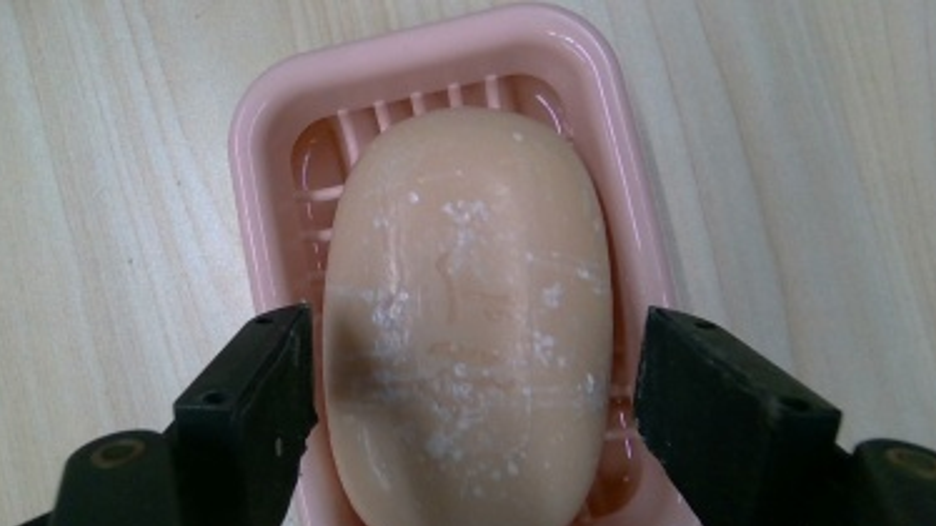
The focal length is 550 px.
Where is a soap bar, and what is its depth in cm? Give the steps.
Pixel: (469, 281)
Endpoints: (324, 334), (611, 334)
Size in the image = 611 - 324 = 287 px
Real size ≈ 5.2 cm
Depth = focal length * real size / size in the image = 550 * 5.2 / 287 = 10.0 cm
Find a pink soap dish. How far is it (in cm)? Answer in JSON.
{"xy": [521, 58], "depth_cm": 11.1}
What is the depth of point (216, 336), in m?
0.147
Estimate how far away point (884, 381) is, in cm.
13.3
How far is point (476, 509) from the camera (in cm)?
9.8
